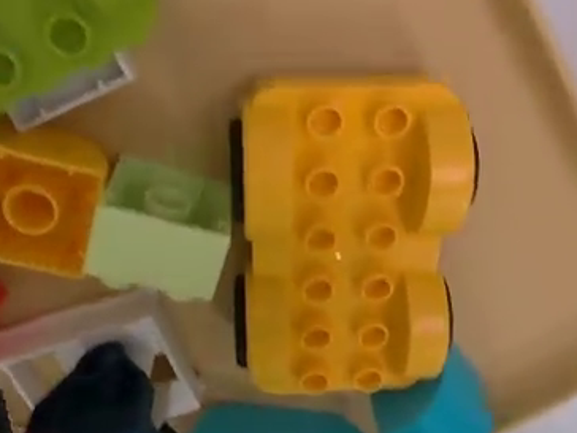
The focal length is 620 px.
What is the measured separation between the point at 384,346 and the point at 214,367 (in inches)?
2.49

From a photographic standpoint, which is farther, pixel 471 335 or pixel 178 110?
pixel 471 335

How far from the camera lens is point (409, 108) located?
0.509ft

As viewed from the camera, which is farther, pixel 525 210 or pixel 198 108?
pixel 525 210

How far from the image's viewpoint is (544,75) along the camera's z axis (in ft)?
0.56

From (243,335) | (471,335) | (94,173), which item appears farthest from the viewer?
(471,335)

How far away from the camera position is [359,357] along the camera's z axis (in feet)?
0.61

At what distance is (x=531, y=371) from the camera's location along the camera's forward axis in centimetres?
22.2

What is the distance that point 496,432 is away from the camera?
229 mm

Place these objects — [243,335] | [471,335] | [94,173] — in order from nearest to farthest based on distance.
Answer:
[94,173]
[243,335]
[471,335]

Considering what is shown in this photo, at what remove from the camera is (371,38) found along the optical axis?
0.17m

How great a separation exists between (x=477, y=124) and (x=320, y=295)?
0.07 m

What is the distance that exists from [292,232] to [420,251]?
1.42 inches

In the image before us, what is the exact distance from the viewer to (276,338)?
0.18 meters

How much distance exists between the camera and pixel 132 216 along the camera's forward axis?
0.15 metres

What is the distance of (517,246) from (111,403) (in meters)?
0.13

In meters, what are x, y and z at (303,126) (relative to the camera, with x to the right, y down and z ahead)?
(0.004, -0.023, 0.156)

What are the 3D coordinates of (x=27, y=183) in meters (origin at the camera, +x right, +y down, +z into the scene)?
(-0.062, -0.008, 0.149)

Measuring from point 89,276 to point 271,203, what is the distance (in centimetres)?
6.7

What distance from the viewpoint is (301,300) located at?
0.17 m

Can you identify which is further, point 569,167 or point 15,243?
point 569,167

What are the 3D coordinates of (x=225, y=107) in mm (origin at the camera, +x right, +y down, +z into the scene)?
(-17, -30, 171)

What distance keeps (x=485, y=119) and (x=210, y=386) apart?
12.8cm
